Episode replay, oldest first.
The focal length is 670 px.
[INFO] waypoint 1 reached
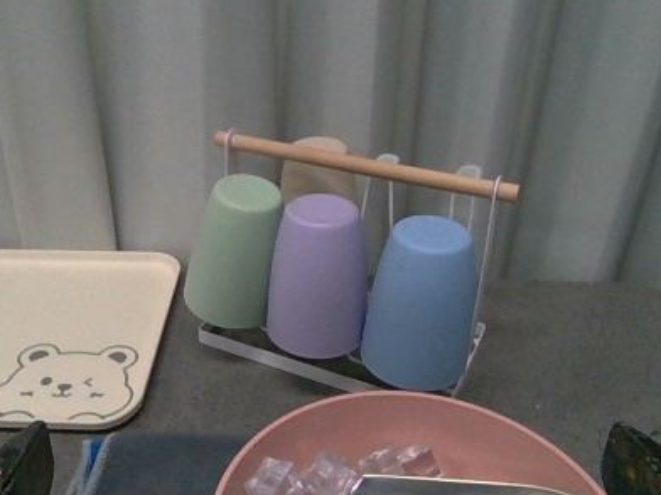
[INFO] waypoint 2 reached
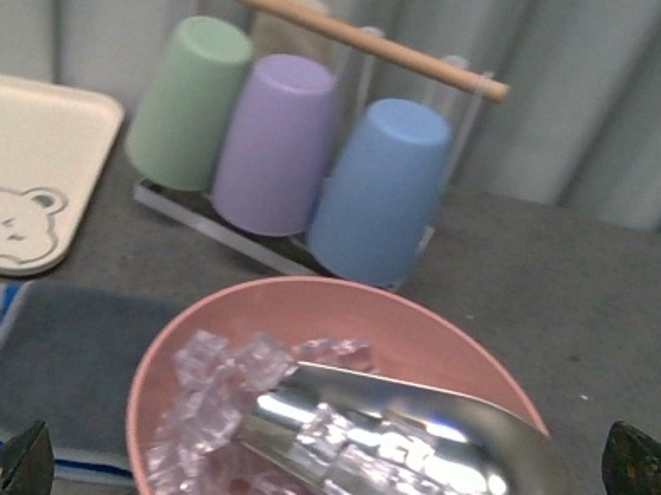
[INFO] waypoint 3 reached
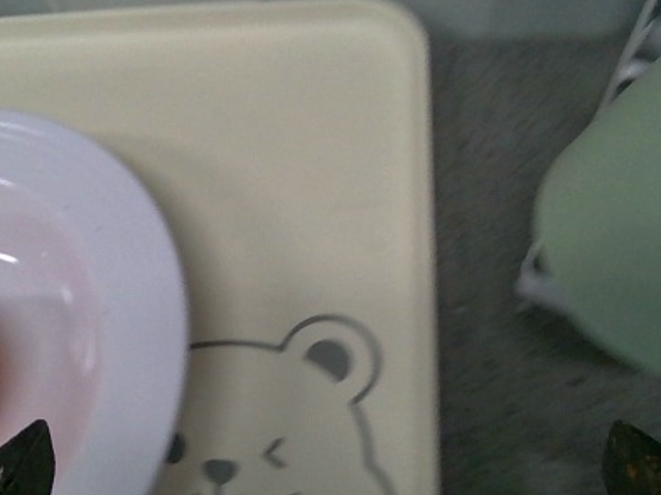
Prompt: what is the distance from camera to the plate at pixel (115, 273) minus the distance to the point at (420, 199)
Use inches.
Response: -1.4 inches.

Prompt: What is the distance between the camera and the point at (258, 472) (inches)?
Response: It's roughly 8.5 inches from the lens.

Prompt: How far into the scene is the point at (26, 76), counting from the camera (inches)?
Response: Somewhere near 12.6 inches.

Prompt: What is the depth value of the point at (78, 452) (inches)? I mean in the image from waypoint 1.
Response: That's 18.6 inches.

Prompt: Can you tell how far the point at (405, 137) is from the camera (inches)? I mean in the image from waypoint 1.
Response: Roughly 27.8 inches.

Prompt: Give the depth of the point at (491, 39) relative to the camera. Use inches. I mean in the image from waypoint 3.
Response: Depth: 12.3 inches.

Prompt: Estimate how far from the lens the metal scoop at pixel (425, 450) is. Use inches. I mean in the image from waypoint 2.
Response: Roughly 12.3 inches from the viewpoint.

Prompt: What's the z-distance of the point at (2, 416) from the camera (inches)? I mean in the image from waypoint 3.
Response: It's about 9.0 inches away.

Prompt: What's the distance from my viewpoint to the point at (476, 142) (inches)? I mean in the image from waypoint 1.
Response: Somewhere near 26.8 inches.

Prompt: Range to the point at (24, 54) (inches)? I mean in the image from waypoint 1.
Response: About 23.3 inches from the camera.

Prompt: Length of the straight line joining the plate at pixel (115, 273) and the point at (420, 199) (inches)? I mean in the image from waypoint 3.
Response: ~4.6 inches

